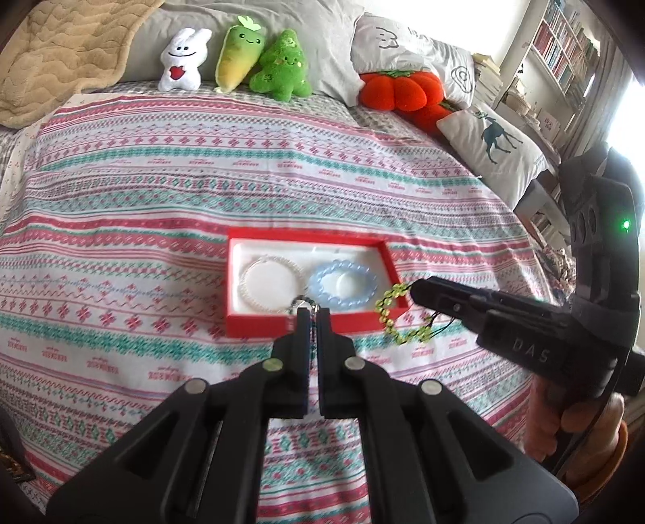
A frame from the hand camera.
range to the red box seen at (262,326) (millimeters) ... 201
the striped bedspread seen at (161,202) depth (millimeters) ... 255
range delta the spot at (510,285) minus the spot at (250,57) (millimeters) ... -65
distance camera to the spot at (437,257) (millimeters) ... 374
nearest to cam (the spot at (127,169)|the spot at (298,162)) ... spot at (127,169)
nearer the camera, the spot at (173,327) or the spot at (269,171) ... spot at (173,327)
